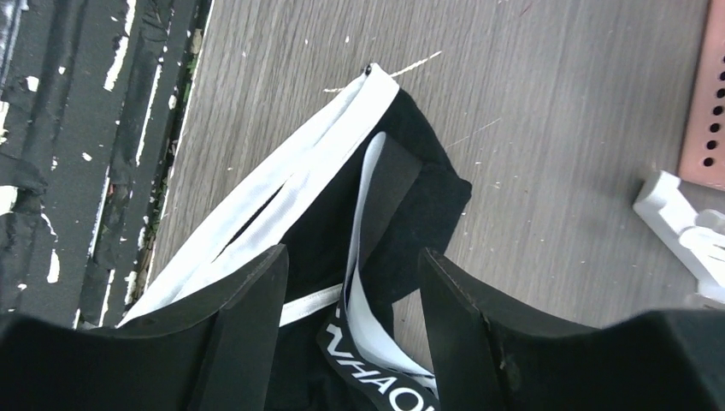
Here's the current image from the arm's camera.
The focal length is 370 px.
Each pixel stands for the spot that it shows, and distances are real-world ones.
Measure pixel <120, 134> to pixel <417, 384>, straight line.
195 millimetres
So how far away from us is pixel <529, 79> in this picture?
254 millimetres
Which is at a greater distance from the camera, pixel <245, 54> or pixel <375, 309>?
Pixel <375, 309>
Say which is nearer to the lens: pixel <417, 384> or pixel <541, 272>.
Pixel <417, 384>
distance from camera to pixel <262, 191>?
186 millimetres
